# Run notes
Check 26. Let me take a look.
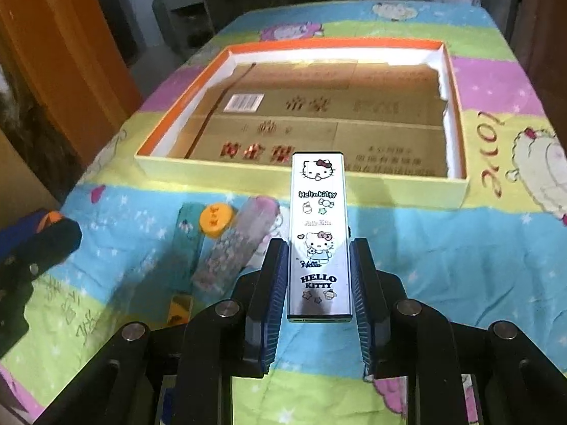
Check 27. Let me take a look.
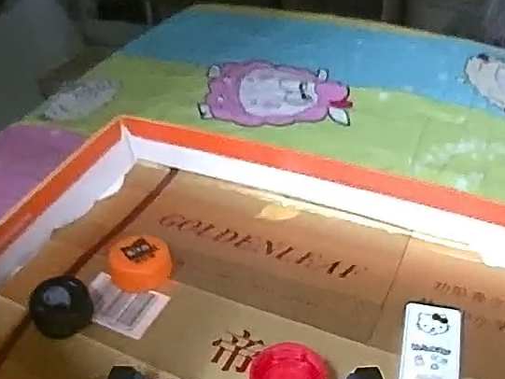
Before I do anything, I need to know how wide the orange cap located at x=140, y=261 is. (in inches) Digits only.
1.3
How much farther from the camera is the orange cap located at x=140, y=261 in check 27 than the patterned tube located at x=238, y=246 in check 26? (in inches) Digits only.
2.3
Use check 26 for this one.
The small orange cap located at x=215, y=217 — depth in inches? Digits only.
9.4
